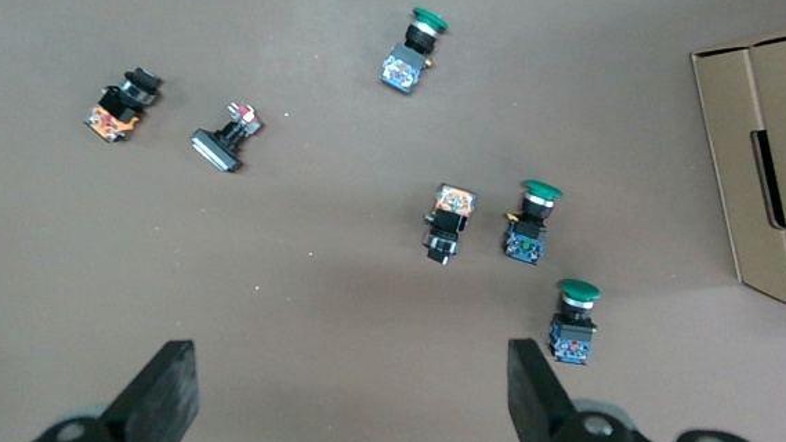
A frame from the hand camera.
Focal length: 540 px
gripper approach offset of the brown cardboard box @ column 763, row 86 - 280mm
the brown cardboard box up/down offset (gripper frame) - 92mm up
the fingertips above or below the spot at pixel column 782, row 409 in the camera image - above
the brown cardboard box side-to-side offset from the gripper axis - 321mm to the right
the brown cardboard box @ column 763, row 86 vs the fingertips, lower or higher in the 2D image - higher
